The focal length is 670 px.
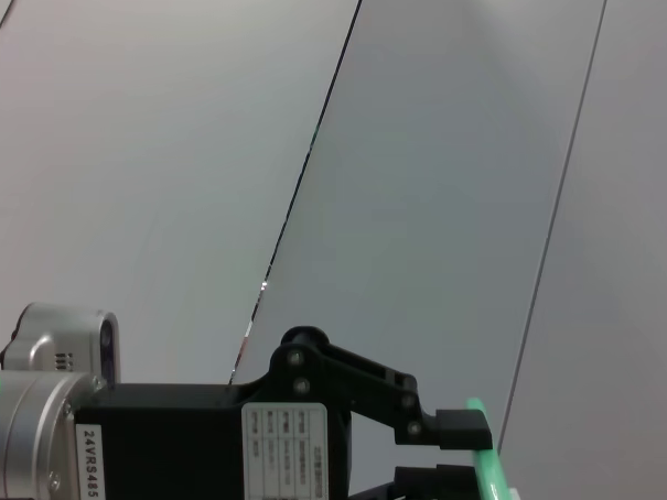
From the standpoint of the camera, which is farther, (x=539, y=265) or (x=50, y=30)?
(x=50, y=30)

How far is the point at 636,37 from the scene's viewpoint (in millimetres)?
662

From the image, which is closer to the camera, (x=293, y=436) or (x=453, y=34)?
(x=293, y=436)

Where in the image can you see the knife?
(491,480)

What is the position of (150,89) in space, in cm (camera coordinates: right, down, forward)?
(-21.8, -19.1, 80.6)

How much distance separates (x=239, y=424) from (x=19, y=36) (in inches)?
25.46

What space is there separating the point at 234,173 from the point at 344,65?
254mm

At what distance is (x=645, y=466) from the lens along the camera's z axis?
498 millimetres

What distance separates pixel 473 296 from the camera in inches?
26.34

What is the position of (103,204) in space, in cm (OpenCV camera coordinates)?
(-26.2, -5.2, 77.0)

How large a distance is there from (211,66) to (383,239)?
1.033 feet

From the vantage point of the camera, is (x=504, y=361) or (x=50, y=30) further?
(x=50, y=30)

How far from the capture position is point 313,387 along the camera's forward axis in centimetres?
21.1

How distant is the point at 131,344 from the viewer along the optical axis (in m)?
0.79

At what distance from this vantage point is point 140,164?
0.80 m

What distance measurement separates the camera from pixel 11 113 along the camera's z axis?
27.94 inches

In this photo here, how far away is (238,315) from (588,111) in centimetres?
49.2

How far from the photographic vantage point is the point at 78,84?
0.75m
